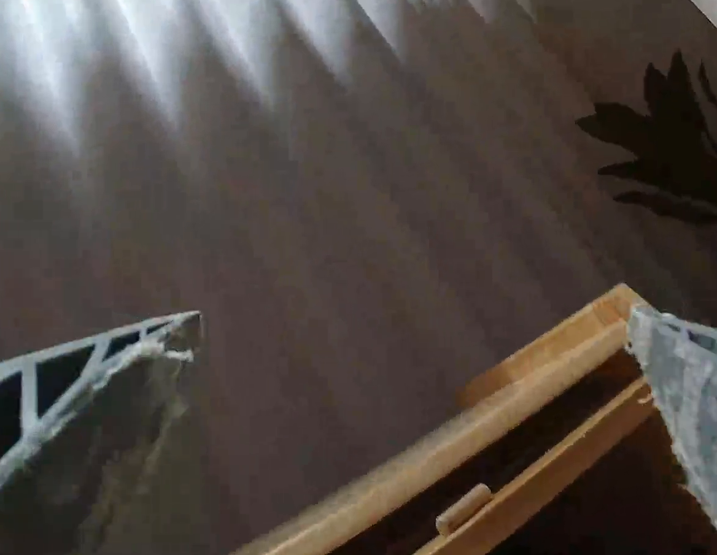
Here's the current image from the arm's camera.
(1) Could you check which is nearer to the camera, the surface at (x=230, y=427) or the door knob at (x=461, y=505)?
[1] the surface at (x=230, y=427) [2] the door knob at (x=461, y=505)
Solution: [2] the door knob at (x=461, y=505)
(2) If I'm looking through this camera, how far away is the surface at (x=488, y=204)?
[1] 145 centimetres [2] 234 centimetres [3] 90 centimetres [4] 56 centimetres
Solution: [1] 145 centimetres
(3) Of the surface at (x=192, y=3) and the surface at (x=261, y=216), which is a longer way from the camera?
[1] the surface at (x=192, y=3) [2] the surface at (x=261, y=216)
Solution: [1] the surface at (x=192, y=3)
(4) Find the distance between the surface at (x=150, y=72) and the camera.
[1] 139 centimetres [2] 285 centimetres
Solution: [1] 139 centimetres
